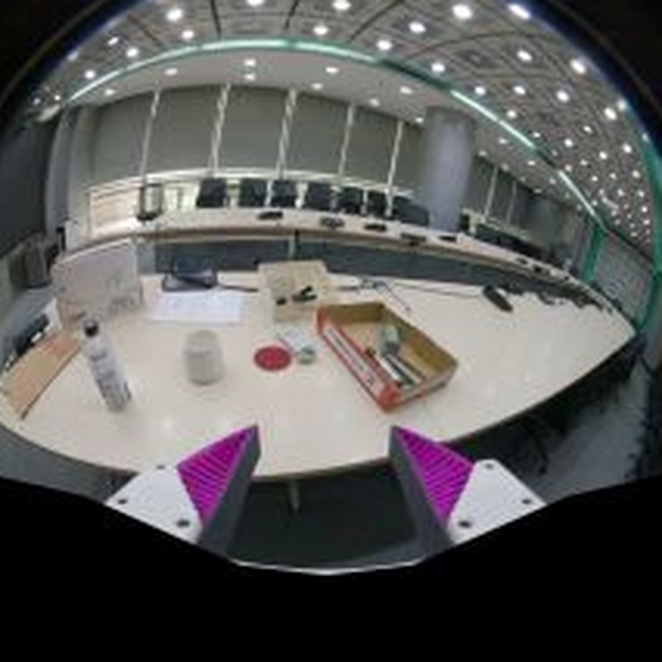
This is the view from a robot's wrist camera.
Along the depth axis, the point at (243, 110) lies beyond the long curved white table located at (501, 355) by 2.8 m.
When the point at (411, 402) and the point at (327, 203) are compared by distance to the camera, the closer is the point at (411, 402).
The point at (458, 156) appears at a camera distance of 3.6 m.
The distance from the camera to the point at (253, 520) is 0.9 m.
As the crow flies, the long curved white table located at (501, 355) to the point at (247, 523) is 1.2 m.
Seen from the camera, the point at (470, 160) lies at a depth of 3.7 m.
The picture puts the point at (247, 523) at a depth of 0.9 m.
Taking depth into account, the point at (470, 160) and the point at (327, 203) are 2.9 m apart.
